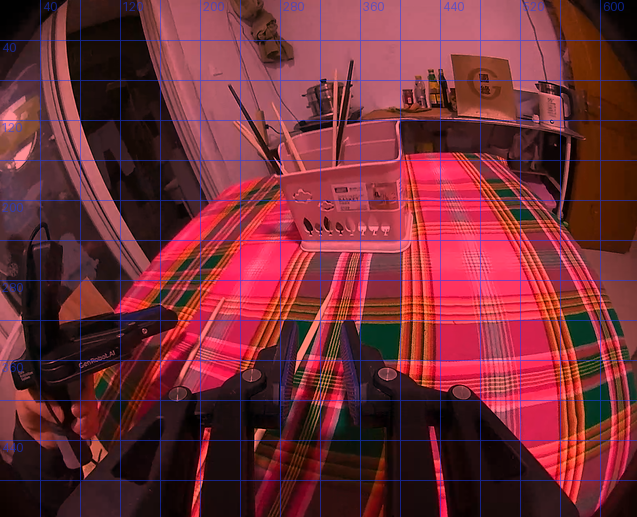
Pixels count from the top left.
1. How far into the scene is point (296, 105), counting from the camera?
About 1491 millimeters.
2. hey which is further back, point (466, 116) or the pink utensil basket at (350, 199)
My answer is point (466, 116).
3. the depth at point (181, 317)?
291 millimeters.
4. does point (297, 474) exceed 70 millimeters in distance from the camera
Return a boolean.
true
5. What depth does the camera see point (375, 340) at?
199 millimeters, roughly.
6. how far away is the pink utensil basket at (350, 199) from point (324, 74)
My estimate is 1576 millimeters.
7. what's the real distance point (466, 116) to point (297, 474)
Just about 1298 millimeters.
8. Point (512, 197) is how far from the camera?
About 293 millimeters from the camera.
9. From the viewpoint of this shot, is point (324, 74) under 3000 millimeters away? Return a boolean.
true
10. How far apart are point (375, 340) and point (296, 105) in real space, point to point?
~1793 millimeters
